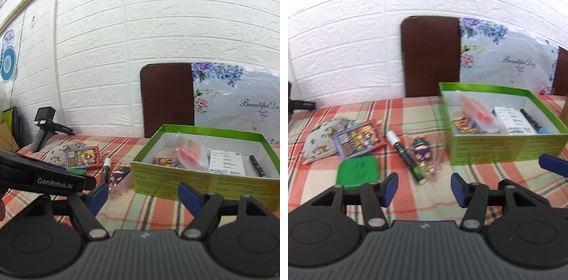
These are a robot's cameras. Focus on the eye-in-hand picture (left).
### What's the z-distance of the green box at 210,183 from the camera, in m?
roughly 0.208 m

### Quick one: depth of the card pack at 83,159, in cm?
roughly 36.4 cm

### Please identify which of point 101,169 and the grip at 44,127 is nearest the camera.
point 101,169

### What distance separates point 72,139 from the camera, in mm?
roughly 566 mm

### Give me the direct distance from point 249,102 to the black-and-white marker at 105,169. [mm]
roughly 447 mm

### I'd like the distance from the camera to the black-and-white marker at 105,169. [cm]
roughly 33.3 cm

